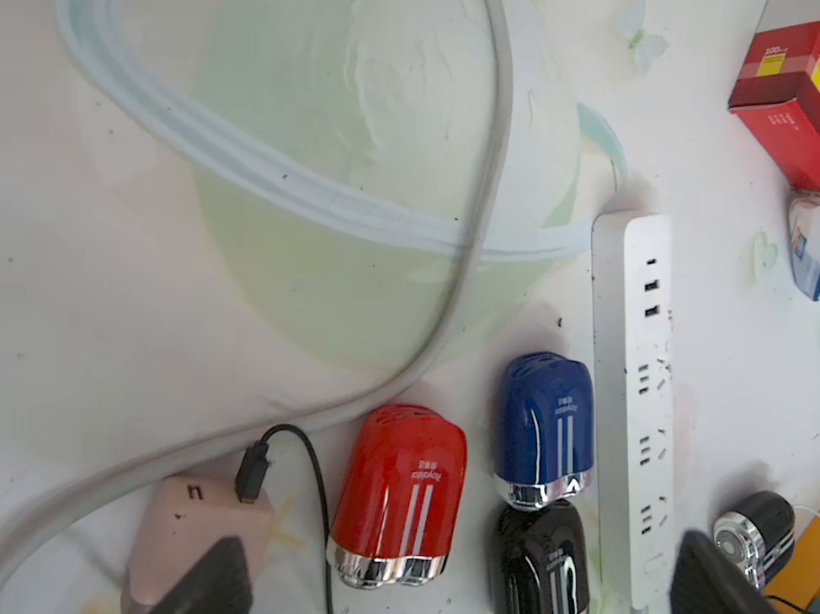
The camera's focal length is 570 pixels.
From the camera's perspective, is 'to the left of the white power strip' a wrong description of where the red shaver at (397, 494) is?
No.
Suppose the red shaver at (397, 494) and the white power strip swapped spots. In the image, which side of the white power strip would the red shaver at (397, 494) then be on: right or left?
Right.
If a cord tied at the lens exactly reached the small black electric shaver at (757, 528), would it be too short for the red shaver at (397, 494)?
No.
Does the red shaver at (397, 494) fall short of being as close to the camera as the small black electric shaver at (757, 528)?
No.
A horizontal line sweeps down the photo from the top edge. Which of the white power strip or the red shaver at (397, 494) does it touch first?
The white power strip.
